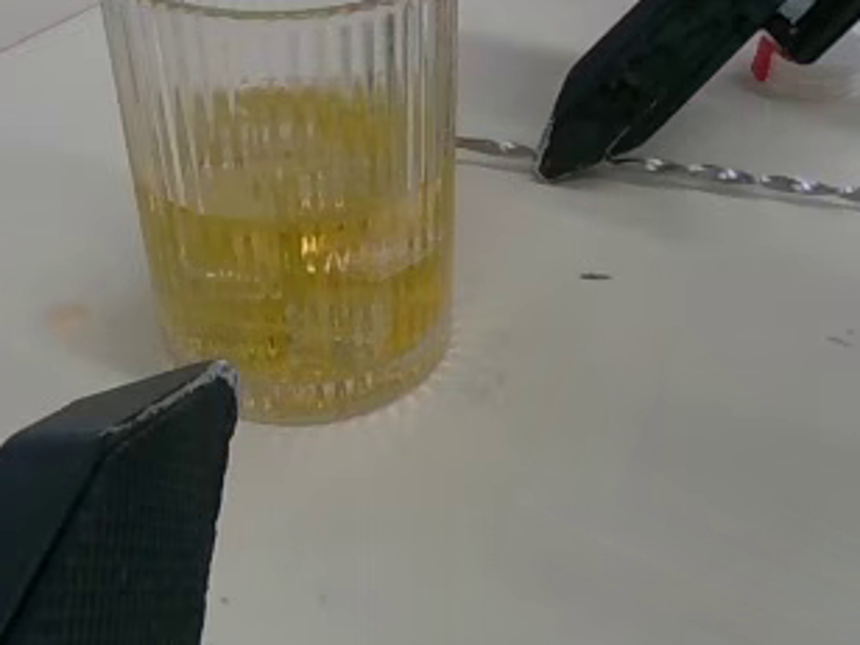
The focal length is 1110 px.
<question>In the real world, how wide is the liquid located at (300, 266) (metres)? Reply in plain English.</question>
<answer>The real width of the liquid located at (300, 266) is roughly 0.064 metres.</answer>
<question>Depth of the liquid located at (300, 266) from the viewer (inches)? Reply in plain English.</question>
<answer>The liquid located at (300, 266) has a depth from the camera of 8.8 inches.</answer>
